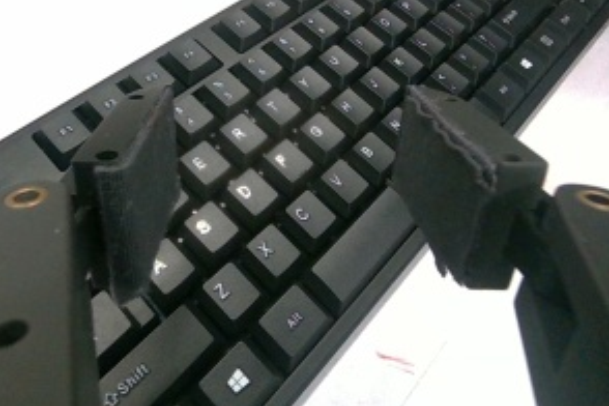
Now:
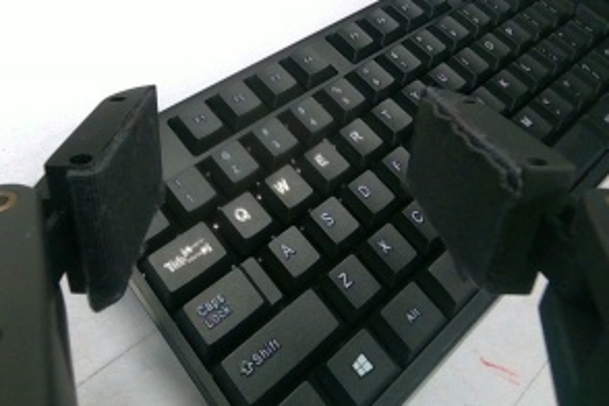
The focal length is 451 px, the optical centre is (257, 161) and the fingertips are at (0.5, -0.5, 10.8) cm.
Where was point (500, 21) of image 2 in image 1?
out of view
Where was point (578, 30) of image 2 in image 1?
out of view
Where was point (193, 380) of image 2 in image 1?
out of view
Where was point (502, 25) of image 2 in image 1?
[399, 0]
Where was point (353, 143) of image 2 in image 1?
[235, 142]
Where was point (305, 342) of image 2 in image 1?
[175, 365]
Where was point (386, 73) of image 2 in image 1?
[273, 61]
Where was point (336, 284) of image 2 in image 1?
[212, 297]
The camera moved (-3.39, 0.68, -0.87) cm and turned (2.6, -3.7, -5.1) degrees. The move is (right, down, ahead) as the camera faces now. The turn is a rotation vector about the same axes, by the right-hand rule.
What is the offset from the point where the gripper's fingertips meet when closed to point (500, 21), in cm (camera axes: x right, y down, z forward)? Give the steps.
Same point in image 1: out of view, so can't triangulate
Depth ≈ 22.8 cm
Right of the camera = (x - centre x) · depth / focal length = (500 - 257) · 22.8 / 451 = 12.3 cm
Down from the camera = (y - centre y) · depth / focal length = (21 - 161) · 22.8 / 451 = -7.1 cm
Offset = (right, down, depth) - fingertips = (12.3, -7.1, 22.8) - (0.5, -0.5, 10.8) = (11.8, -6.6, 12.0) cm
Between the fingers? no
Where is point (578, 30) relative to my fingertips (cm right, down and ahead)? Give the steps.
Same point in image 1: out of view, so can't triangulate
Depth ≈ 22.9 cm
Right of the camera ≈ 16.5 cm
Down from the camera ≈ -6.8 cm
Offset = (right, down, depth) - fingertips = (16.5, -6.8, 22.9) - (0.5, -0.5, 10.8) = (16.0, -6.3, 12.1) cm
Between the fingers? no
